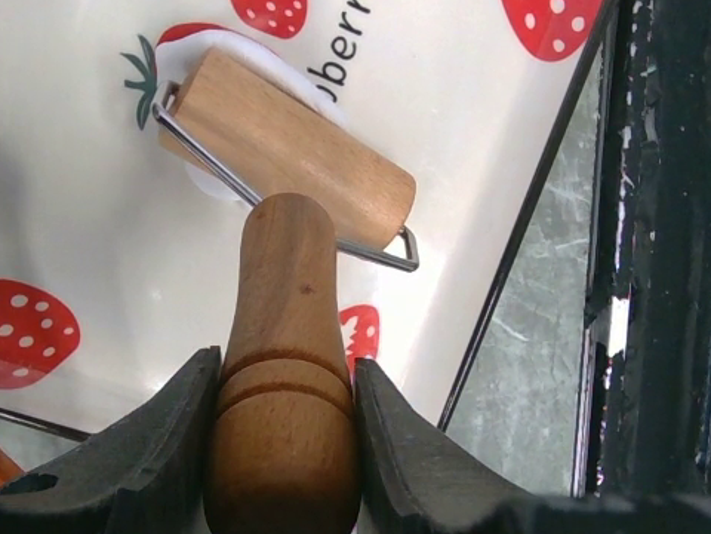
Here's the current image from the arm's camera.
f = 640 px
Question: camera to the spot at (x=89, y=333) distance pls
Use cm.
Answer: 26.5 centimeters.

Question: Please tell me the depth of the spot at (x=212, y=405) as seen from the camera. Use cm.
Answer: I'd say 11.3 centimeters.

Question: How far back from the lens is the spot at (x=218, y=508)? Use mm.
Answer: I'd say 84 millimeters.

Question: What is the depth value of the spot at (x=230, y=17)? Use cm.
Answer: Its depth is about 26.8 centimeters.

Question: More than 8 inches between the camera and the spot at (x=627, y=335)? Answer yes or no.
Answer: Yes.

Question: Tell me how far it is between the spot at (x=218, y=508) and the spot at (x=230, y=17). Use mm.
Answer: I get 232 millimeters.

